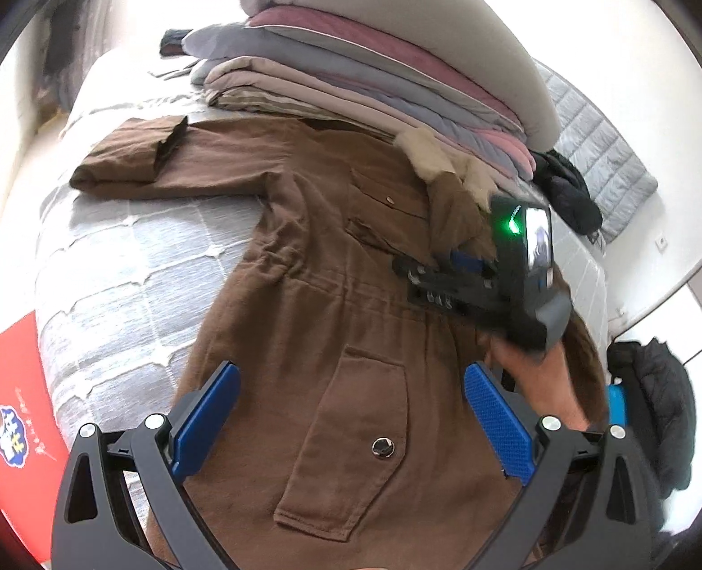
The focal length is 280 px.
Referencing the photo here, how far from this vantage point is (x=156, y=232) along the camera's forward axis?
209 mm

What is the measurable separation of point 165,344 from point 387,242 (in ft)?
0.794

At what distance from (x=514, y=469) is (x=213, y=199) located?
0.317 meters

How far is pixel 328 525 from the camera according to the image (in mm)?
129

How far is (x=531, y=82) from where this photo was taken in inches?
17.17

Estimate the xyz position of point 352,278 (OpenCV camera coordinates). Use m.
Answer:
(0.001, -0.006, 0.260)

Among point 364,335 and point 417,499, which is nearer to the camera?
point 417,499

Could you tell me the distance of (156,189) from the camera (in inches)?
8.70

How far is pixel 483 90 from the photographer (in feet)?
1.572

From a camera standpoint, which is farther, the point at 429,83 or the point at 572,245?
the point at 572,245

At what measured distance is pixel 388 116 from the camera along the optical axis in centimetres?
48.7

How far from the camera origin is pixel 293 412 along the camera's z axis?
172 millimetres

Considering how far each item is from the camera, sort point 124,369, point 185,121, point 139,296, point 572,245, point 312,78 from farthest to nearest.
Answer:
point 572,245 > point 312,78 > point 185,121 > point 139,296 > point 124,369

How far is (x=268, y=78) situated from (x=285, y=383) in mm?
499

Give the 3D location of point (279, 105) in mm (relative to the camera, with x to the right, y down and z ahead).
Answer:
(-129, -329, 419)

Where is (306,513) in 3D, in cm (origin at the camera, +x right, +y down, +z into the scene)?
(-2.8, 14.4, 12.9)

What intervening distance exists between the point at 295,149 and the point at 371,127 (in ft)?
0.754

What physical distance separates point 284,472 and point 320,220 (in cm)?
23.1

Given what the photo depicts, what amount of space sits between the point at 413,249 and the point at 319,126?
261mm

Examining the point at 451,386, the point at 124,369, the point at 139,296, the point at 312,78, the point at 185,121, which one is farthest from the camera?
the point at 312,78

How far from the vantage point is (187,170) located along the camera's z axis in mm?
259

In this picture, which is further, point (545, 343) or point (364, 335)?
point (364, 335)

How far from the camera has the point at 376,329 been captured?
24.0 centimetres
